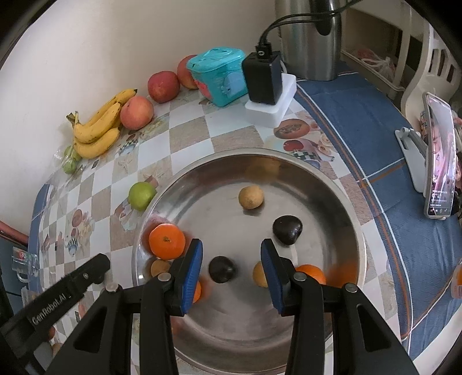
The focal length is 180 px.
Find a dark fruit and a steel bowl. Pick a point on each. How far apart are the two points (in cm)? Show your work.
Dark fruit: at (221, 269), depth ≈ 15.4 cm
Steel bowl: at (341, 196), depth ≈ 13.9 cm
Gap in the image plane ≈ 12.8 cm
Depth gap = 15.4 - 13.9 = 1.5 cm
Total distance = √(gap in the image plane² + depth gap²) = √(12.8² + 1.5²) = 12.9 cm
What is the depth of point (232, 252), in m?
0.18
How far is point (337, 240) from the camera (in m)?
0.14
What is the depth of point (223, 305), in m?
0.16
